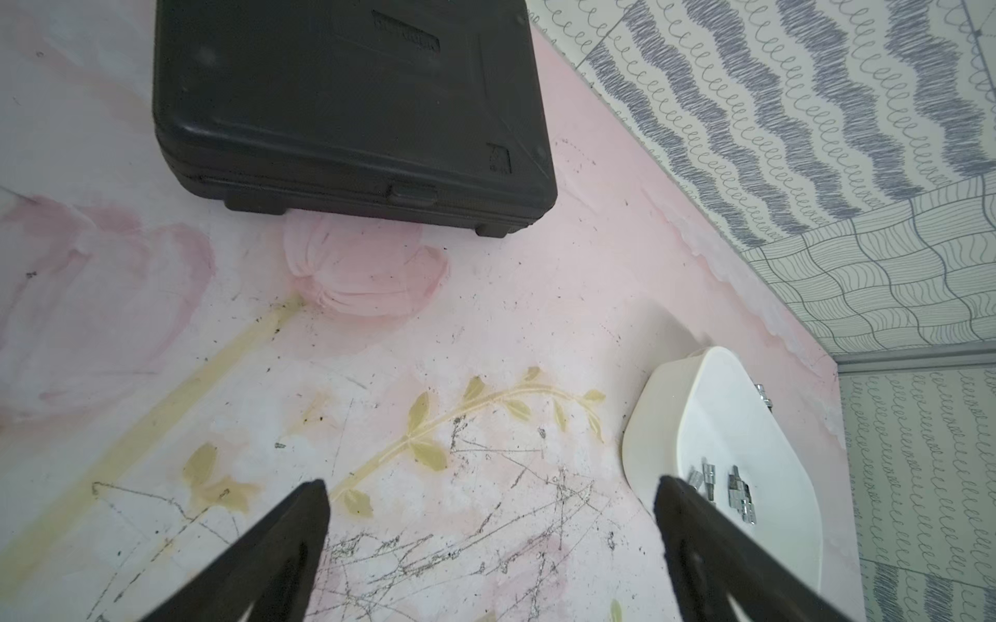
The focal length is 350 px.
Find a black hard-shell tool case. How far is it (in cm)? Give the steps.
Position in the image: (347, 107)
Edge pixels: (154, 118), (544, 118)
Span in pixels = 544 - 154 = 390 px
Real span ≈ 22.7 cm
Distance from the camera = focal length * real span / span in pixels = 350 * 22.7 / 390 = 20.4 cm
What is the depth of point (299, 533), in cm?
8.3
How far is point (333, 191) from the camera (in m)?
0.195
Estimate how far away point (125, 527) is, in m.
0.155
